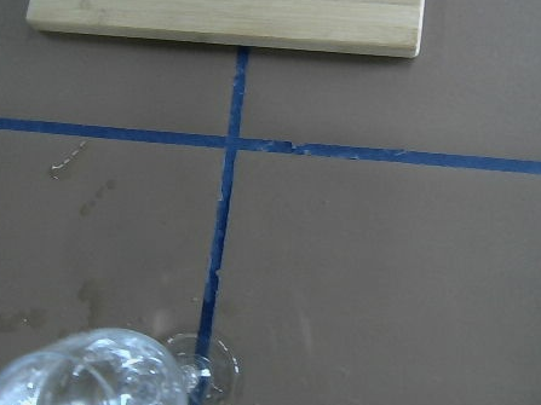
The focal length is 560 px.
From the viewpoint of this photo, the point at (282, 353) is 41.3 cm away.
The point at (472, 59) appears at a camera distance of 43.0 cm.
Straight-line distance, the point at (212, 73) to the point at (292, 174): 11.1 cm.
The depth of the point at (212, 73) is 46.7 cm.
